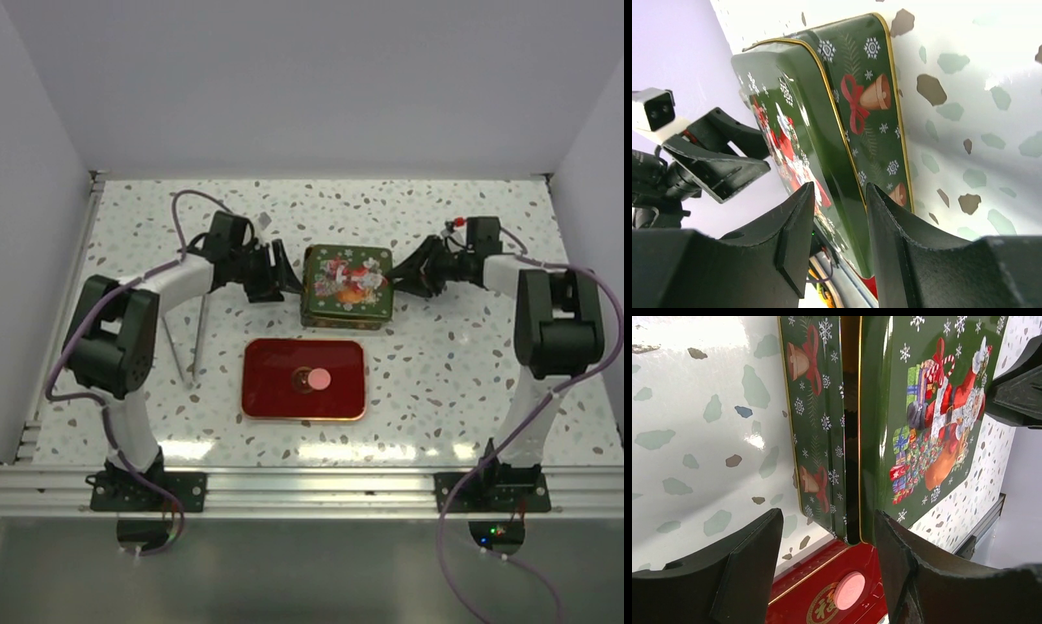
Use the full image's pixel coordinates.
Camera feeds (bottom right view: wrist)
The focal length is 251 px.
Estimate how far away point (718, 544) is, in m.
0.09
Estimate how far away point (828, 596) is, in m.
0.27
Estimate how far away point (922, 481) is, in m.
0.19
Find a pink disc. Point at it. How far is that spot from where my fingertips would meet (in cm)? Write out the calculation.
Where the fingertips would meet: at (826, 513), depth ≈ 14.8 cm
Pink disc: at (850, 590), depth ≈ 28.0 cm
Ahead = object depth - fingertip depth = 28.0 - 14.8 = 13.2 cm
Right of the fingertips ≈ 1.8 cm
Down from the fingertips ≈ 10.9 cm
Straight-line distance = √(ahead² + right² + down²) = √(13.2² + 1.8² + 10.9²) = 17.2 cm
